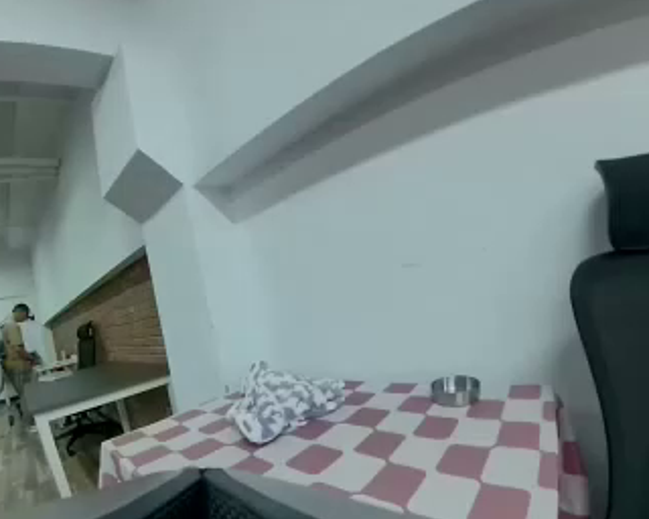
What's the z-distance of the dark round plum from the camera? I can't answer that: there isn't a dark round plum in the photo.
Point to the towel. [282, 400]
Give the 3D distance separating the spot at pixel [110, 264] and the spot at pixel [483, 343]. Close to 198.0 centimeters.
